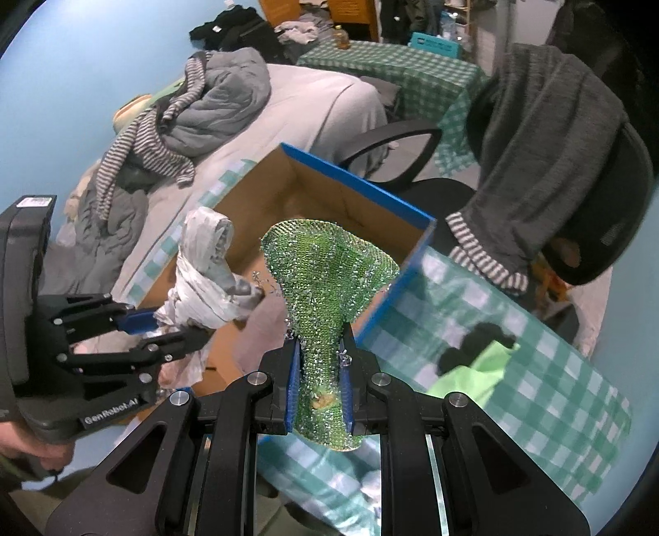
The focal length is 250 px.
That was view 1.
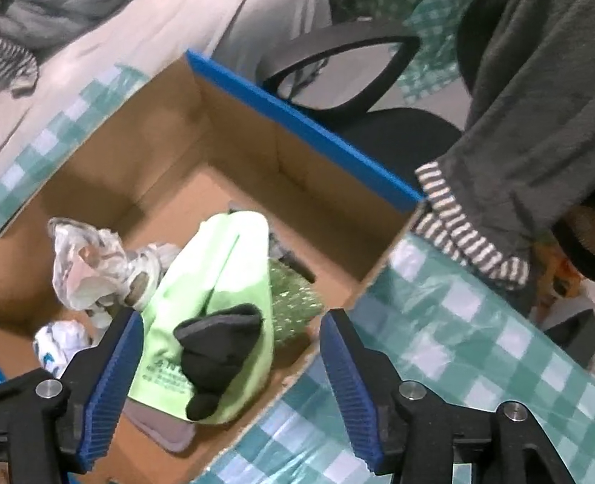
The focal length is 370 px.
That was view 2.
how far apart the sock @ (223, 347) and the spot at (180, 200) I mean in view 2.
I'd say 17.7 centimetres.
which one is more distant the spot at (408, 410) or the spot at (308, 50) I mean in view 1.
The spot at (308, 50) is further.
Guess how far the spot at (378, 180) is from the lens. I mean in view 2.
I'd say 24.3 centimetres.
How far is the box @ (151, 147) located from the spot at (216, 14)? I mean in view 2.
I'd say 67.4 centimetres.
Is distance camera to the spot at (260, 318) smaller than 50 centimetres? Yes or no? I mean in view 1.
Yes
